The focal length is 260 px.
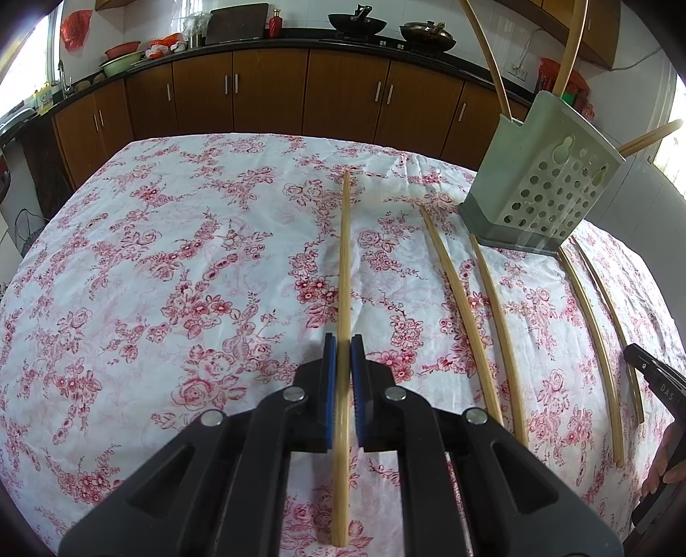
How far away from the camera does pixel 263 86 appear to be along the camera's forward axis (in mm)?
1000

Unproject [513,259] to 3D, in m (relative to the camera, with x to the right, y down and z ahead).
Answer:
(0.156, -0.019, 0.202)

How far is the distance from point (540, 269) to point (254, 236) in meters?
0.26

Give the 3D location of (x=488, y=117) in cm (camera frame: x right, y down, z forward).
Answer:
(77.6, -85.7, 103.2)

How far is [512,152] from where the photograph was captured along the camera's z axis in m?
0.15

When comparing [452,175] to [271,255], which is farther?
[452,175]

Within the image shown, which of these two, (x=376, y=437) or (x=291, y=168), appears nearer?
(x=376, y=437)

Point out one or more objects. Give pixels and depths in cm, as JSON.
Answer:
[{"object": "tablecloth", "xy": [171, 278], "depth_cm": 14.0}, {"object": "long bamboo chopstick", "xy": [344, 257], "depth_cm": 16.7}, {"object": "pale green perforated utensil holder", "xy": [544, 184], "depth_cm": 15.3}]

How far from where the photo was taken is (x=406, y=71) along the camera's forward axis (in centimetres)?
92.5

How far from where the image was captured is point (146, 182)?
202 millimetres

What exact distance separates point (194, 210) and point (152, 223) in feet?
0.13

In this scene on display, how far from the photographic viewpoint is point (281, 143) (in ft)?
0.89

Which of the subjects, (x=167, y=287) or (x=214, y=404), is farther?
(x=167, y=287)

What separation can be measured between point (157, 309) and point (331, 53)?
1296mm

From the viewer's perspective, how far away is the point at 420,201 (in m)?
0.23

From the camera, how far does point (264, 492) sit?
0.04 metres

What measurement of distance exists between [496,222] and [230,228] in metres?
0.21

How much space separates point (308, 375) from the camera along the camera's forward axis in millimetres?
88
